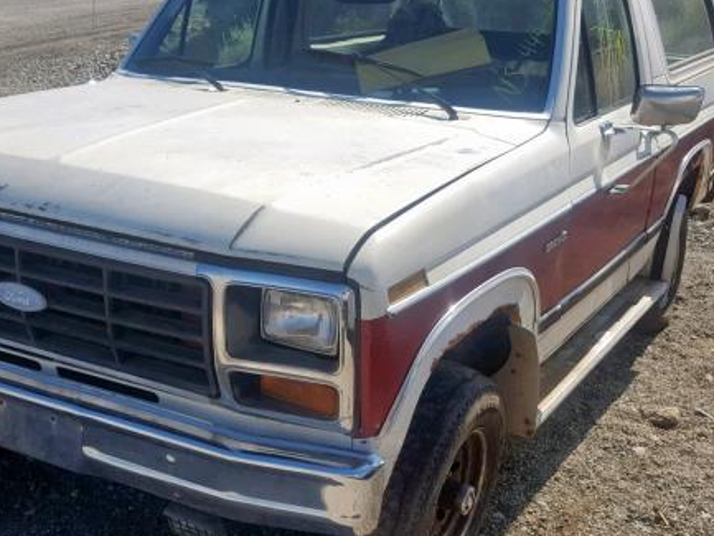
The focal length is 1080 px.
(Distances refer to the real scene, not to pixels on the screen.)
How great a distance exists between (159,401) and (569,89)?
6.13 feet

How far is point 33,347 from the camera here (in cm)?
296

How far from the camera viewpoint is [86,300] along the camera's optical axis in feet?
9.33

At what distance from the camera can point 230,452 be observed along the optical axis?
2.71 metres

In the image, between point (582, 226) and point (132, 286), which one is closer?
point (132, 286)

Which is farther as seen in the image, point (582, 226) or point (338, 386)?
point (582, 226)

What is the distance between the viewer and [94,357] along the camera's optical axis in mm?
2881

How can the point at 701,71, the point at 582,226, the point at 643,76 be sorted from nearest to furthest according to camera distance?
1. the point at 582,226
2. the point at 643,76
3. the point at 701,71

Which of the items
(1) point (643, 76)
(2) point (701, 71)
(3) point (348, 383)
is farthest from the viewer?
(2) point (701, 71)

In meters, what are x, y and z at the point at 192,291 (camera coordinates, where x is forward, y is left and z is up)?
(2.68, 0.41, -0.06)

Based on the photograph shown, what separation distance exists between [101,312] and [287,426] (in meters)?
0.58

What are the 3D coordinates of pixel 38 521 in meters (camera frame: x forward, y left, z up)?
(3.63, 1.08, -0.87)

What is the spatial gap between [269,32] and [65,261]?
1842mm

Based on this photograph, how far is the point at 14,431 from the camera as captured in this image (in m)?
3.01

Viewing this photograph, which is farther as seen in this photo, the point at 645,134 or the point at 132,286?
the point at 645,134

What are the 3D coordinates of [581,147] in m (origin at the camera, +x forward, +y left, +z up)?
(3.81, -0.78, 0.42)

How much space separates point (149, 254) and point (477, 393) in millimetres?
1059

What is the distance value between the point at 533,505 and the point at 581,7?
6.05ft

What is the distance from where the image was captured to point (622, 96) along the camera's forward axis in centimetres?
436

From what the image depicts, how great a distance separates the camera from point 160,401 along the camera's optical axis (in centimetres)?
285

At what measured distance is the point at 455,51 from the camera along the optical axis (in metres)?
4.03

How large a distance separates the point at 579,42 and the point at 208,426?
2.09 meters

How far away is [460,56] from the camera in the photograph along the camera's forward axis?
4003 millimetres
